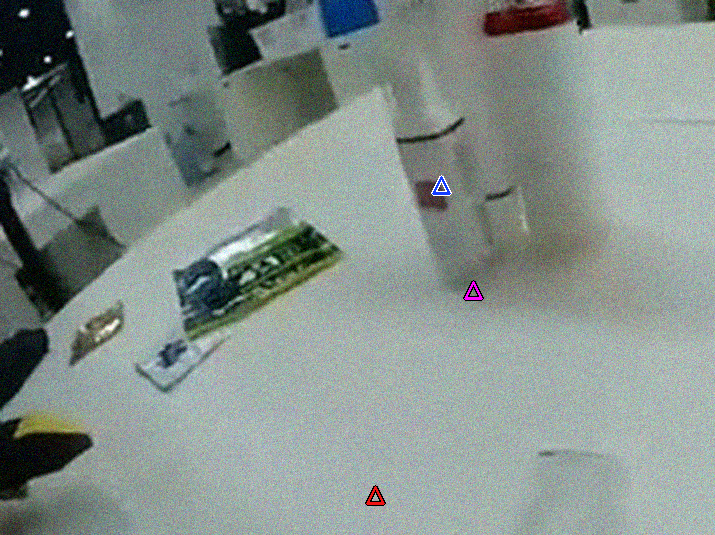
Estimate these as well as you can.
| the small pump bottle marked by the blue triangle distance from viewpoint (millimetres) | 251 |
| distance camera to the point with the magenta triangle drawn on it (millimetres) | 270 |
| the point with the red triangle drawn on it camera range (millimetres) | 182 |
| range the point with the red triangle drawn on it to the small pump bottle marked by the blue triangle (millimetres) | 142 |
